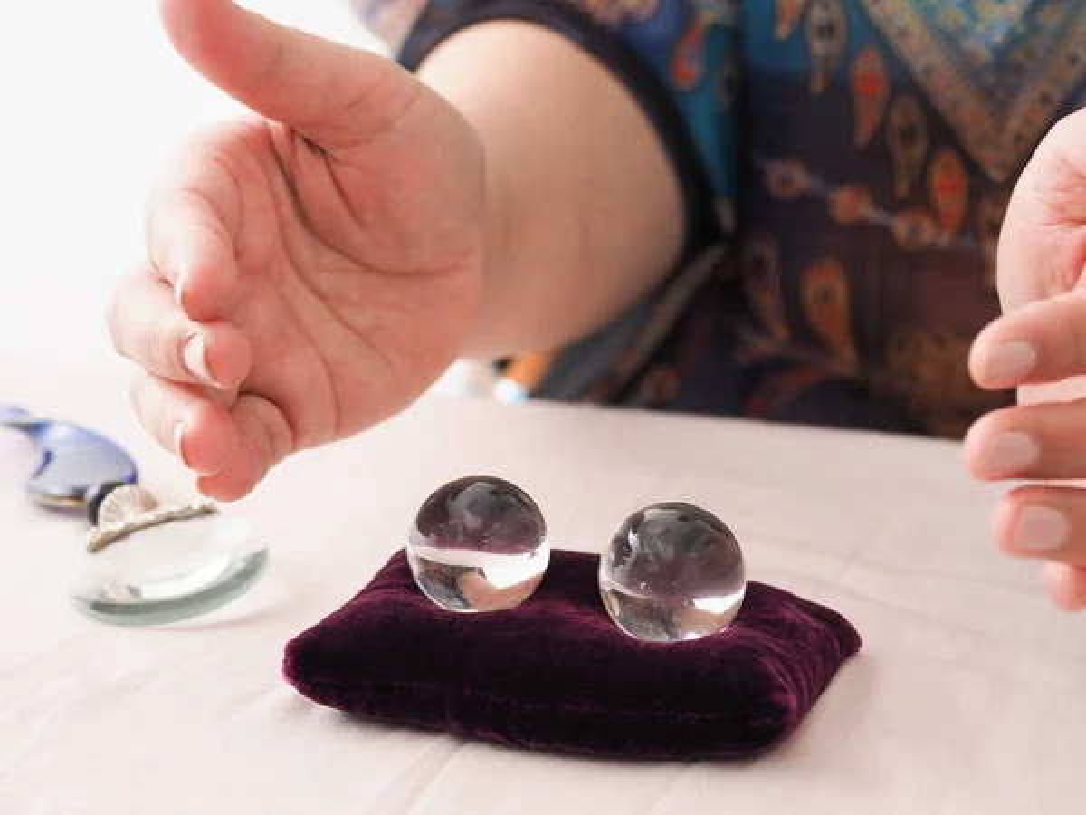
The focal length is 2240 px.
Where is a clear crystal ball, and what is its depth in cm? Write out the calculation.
Pixel: (672, 575)
Edge pixels: (600, 580), (744, 569)
Apparent size = √((744 - 600)² + (580 - 569)²) = 144 px
Physical size ≈ 3.9 cm
Depth = focal length × physical size / apparent size = 2240 × 3.9 / 144 = 60.7 cm
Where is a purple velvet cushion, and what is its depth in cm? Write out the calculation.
Pixel: (572, 671)
Edge pixels: (285, 660), (828, 681)
Apparent size = √((828 - 285)² + (681 - 660)²) = 543 px
Physical size ≈ 14.4 cm
Depth = focal length × physical size / apparent size = 2240 × 14.4 / 543 = 59.4 cm
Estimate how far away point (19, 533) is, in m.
0.748
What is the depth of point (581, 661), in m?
0.592
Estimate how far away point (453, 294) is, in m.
0.770
